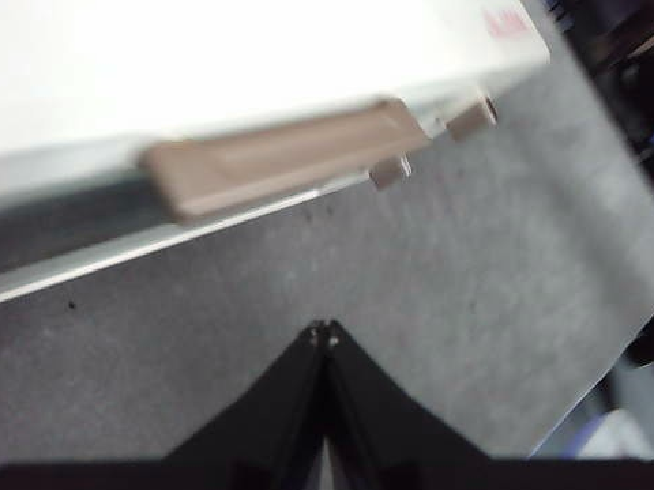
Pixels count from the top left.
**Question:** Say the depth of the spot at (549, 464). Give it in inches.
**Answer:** 2.3 in, roughly.

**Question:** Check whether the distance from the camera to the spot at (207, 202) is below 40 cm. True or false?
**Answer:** True.

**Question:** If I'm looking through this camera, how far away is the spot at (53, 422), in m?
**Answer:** About 0.324 m.

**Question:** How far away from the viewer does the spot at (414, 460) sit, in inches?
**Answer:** That's 3.1 in.

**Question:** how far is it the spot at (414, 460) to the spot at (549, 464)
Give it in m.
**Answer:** approx 0.023 m

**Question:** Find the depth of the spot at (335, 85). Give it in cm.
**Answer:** It's about 23.3 cm away.

